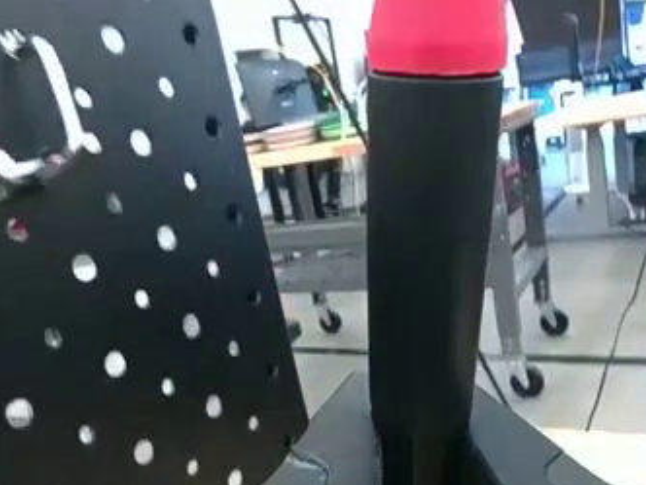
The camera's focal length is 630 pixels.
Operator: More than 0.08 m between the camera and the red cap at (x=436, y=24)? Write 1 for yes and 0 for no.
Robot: 0
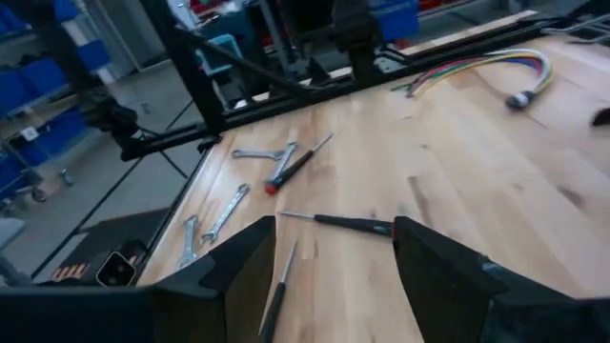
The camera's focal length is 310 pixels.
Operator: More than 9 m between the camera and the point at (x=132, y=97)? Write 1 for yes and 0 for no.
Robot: 0
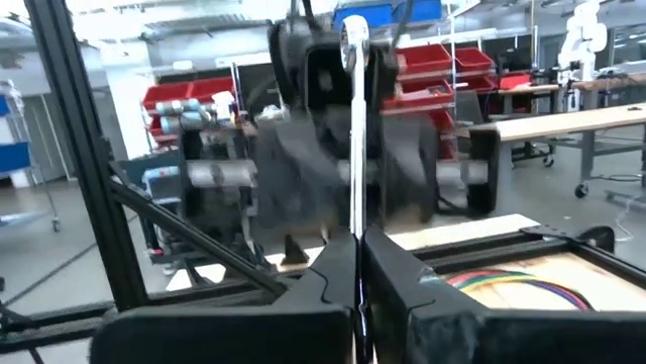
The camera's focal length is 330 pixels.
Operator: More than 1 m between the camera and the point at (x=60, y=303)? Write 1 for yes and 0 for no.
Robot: 1
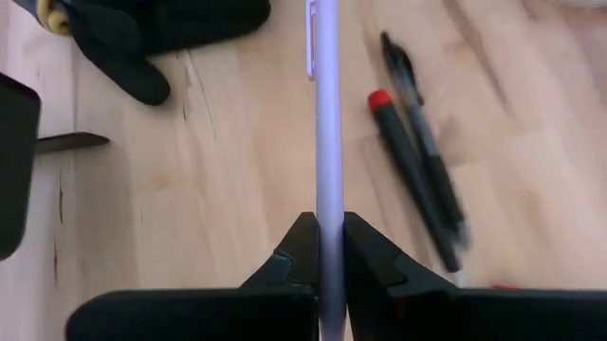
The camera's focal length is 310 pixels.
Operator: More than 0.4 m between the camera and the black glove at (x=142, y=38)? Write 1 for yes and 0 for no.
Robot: 0
